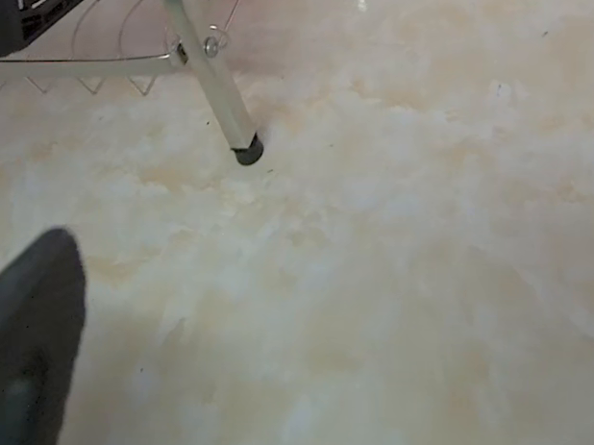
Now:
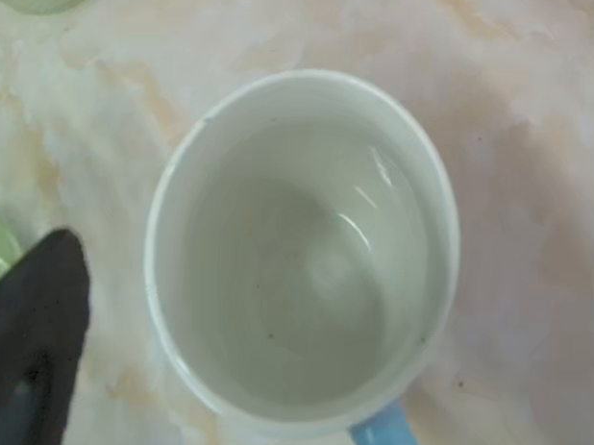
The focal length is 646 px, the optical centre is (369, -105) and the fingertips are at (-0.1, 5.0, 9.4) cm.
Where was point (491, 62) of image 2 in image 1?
[138, 292]
